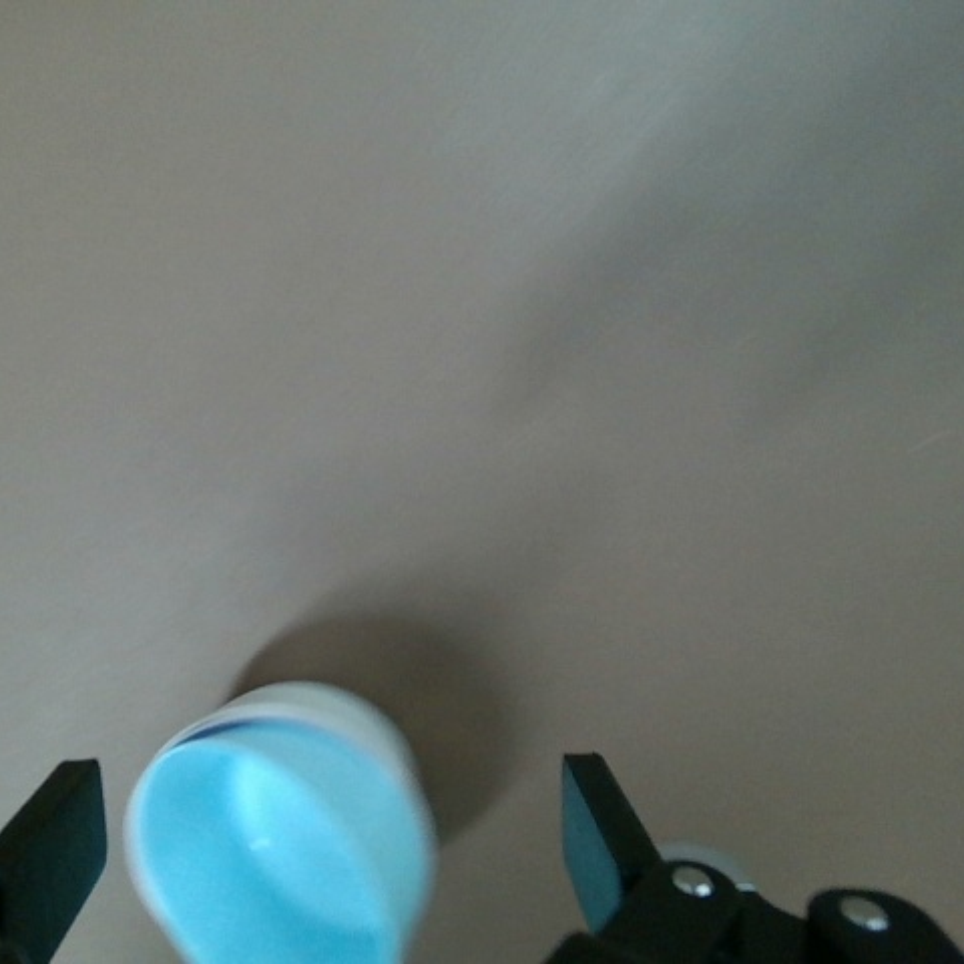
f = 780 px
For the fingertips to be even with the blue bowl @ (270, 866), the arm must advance 13 cm.
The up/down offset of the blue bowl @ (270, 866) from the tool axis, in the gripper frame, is 11 cm down.
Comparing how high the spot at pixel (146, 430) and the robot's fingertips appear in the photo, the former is higher.
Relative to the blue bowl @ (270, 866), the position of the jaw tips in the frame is higher.
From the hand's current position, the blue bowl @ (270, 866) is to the left.
